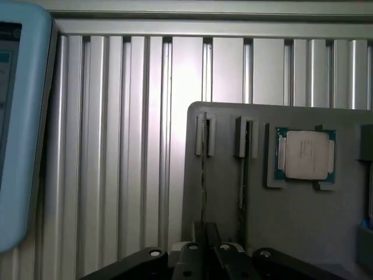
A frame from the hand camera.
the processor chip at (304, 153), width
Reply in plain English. Approximately 5.1 cm.
